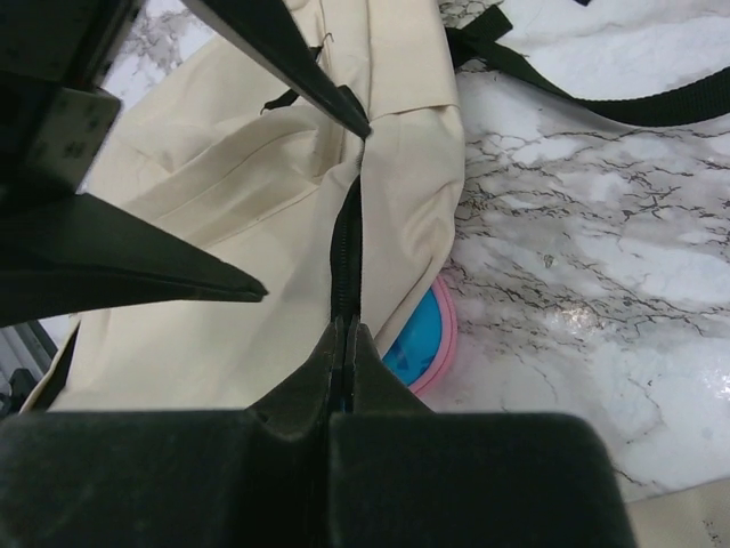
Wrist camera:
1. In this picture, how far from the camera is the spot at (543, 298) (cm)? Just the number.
22.9
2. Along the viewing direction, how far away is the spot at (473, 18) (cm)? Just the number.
29.0
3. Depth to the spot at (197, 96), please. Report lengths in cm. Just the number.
31.3
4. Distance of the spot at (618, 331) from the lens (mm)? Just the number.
208
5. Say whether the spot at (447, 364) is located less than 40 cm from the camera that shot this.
Yes
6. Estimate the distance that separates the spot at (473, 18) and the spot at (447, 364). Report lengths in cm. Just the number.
22.4
